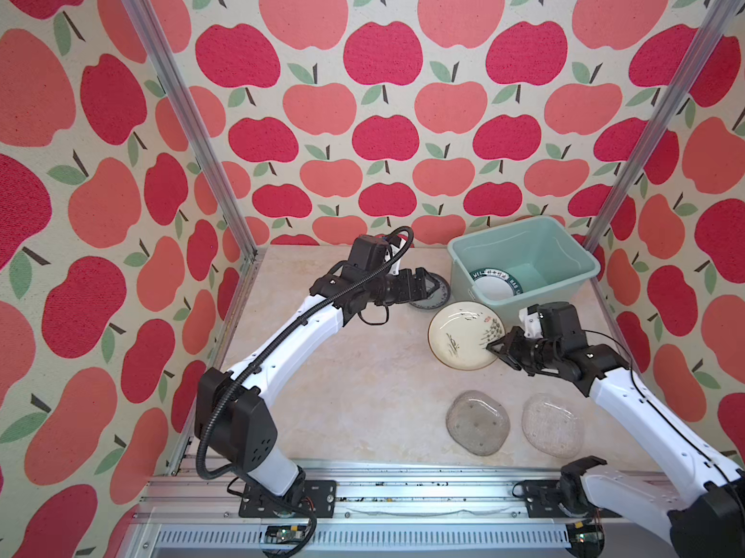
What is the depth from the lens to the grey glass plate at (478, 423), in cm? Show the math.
Edge pixels: (457, 444), (498, 402)
Real size ≈ 14.6 cm
Size in the image = √((498 - 457)² + (444 - 402)²) = 59 px
Focal length ≈ 350 px
Distance from the camera = focal length · real size / size in the image = 350 · 14.6 / 59 = 86.6 cm
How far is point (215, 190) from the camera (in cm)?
104.8
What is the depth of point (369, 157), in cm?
101.8
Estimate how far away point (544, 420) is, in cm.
86.2
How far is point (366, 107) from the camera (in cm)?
90.9
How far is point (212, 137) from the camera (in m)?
0.956
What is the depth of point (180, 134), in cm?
90.0
